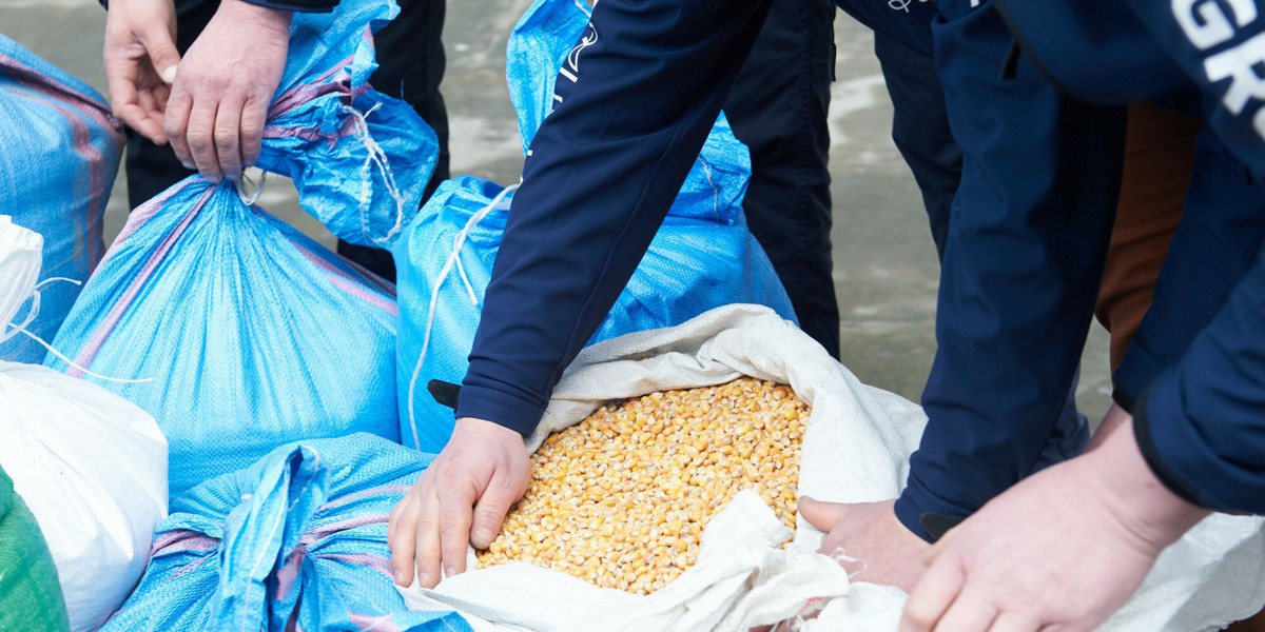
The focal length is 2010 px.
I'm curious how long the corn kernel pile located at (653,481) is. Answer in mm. 290
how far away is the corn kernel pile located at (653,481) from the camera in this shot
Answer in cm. 162
